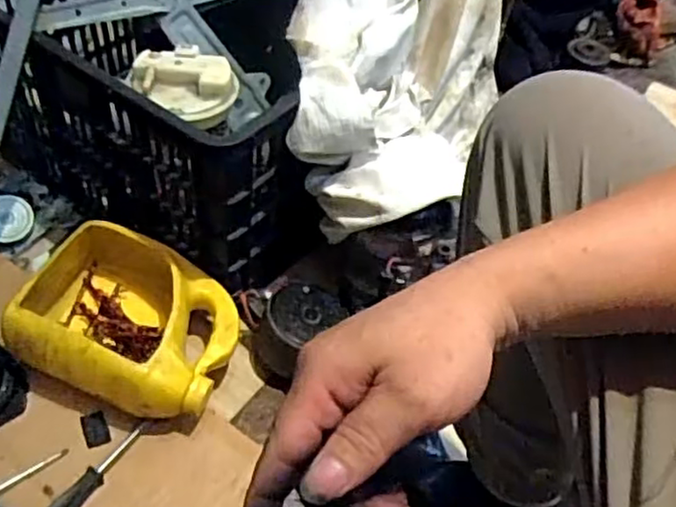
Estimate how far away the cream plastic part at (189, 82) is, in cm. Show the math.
Opposite edges: (138, 54), (233, 105)
Actual size ≈ 11.8 cm
Size in the image = √((233 - 138)² + (105 - 54)²) = 108 px
Focal length ≈ 680 px
Depth = focal length · actual size / size in the image = 680 · 11.8 / 108 = 74.3 cm
